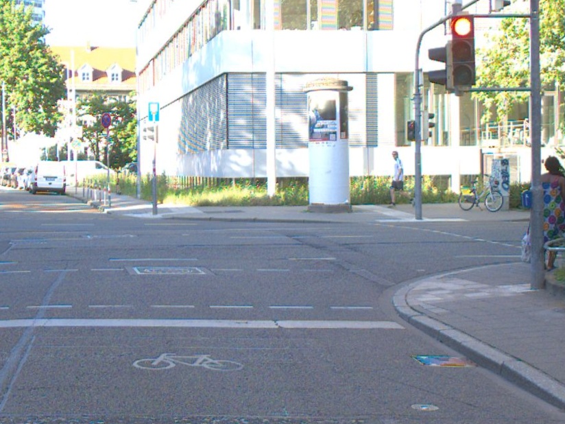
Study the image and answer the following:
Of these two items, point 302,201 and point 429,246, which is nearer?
point 429,246

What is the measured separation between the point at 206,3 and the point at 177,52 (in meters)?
13.6

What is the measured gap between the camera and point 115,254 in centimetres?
1907

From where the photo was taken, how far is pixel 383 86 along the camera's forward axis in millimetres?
48349

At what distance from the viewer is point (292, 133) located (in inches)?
1873

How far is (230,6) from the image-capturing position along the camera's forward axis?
46832 millimetres

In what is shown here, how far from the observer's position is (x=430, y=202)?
40151 millimetres

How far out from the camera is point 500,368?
932cm

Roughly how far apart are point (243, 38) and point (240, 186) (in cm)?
802

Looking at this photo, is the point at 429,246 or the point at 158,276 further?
the point at 429,246

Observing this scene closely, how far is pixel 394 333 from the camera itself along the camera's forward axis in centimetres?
1114

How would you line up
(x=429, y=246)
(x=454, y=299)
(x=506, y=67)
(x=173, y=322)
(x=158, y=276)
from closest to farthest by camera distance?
(x=173, y=322) → (x=454, y=299) → (x=158, y=276) → (x=429, y=246) → (x=506, y=67)

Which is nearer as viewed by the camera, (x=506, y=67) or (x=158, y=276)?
(x=158, y=276)

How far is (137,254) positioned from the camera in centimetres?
1908

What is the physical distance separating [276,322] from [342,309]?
1.33 meters

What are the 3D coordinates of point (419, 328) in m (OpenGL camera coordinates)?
(1.40, -1.13, -11.49)

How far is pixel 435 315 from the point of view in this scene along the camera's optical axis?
1194 cm

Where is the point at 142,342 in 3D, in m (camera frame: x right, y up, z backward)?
(-1.26, -1.12, -10.00)

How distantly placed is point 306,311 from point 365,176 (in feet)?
99.3

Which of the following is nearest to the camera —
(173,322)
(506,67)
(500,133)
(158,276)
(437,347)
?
(437,347)

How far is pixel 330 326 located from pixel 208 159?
4144 centimetres

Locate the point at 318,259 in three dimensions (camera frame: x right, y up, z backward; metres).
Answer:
(0.60, -0.76, -18.78)

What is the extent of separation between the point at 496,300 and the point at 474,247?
8.30 meters
